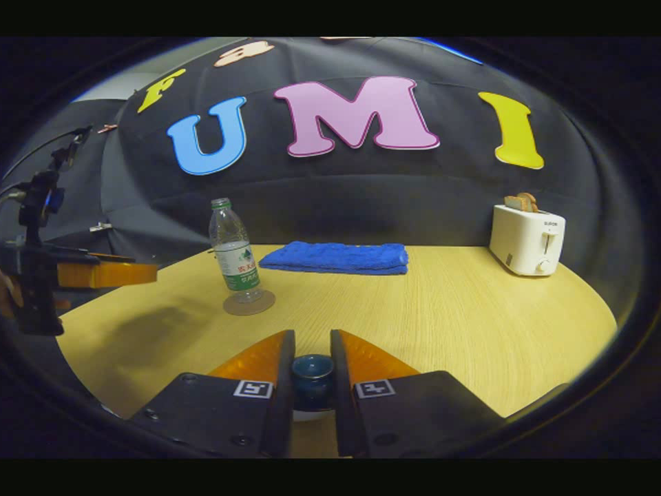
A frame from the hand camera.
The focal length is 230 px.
[request] Say the depth of pixel (189,331).
[reply] Roughly 29.1 cm from the viewpoint.
[request] What's the camera depth reading for pixel (171,269)?
[reply] About 56.5 cm from the camera.
[request] What depth would a depth sensor at the camera report for pixel (208,107)?
[reply] I'd say 46.8 cm.
[request] Which one is closer up, pixel (418,348) or pixel (203,196)?
[reply] Pixel (418,348) is the nearer one.
[request] How far is pixel (388,407) from where the picture was taken?
[reply] I'd say 5.3 cm.
[request] please estimate depth for pixel (484,176)
[reply] Approximately 43.1 cm.
[request] Estimate the real-world distance between pixel (418,348) and pixel (171,269).
[reply] Best guess: 70.6 cm.
